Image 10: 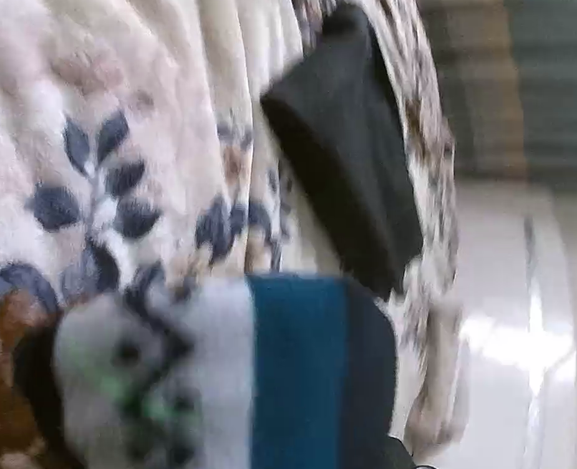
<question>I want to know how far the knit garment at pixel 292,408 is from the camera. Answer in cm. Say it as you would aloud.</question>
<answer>Six centimetres.</answer>
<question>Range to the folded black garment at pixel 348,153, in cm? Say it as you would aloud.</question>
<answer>Twenty-nine centimetres.</answer>
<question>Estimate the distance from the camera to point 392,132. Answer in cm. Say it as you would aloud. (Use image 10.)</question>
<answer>Forty-two centimetres.</answer>
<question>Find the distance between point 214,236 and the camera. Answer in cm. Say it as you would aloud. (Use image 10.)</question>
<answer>Twenty-two centimetres.</answer>
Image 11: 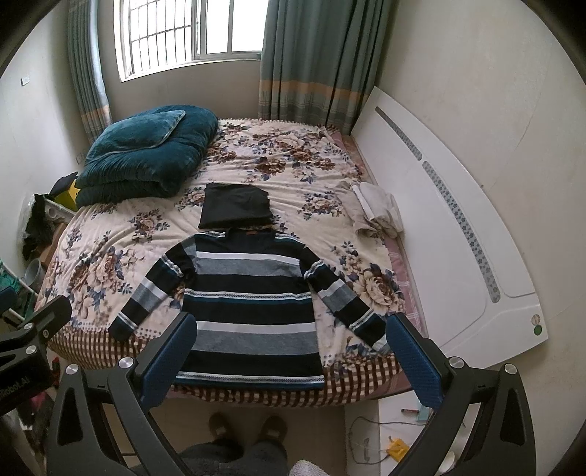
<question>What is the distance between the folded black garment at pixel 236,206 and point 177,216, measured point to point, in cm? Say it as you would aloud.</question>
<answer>Twenty-seven centimetres.</answer>
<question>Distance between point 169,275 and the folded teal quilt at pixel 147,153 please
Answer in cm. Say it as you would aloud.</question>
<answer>Sixty centimetres.</answer>
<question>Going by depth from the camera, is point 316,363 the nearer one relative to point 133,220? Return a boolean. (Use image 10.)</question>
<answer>True</answer>
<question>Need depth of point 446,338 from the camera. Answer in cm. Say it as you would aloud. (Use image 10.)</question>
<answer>Seventy-two centimetres.</answer>
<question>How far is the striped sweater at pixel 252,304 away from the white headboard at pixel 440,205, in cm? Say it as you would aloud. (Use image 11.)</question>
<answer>Eighty centimetres.</answer>
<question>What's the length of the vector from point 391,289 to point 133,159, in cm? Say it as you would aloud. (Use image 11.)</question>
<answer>One hundred twenty-six centimetres.</answer>
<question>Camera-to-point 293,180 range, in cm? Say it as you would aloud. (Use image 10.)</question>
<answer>Thirty centimetres.</answer>
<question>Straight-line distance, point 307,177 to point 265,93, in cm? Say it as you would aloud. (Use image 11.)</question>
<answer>Eighty-eight centimetres.</answer>
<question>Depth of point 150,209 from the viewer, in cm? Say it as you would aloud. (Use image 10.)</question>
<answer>Eighteen centimetres.</answer>
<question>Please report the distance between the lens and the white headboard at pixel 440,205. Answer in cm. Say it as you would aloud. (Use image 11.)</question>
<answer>Seventy-four centimetres.</answer>
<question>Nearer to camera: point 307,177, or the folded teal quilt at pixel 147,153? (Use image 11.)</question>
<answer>The folded teal quilt at pixel 147,153.</answer>
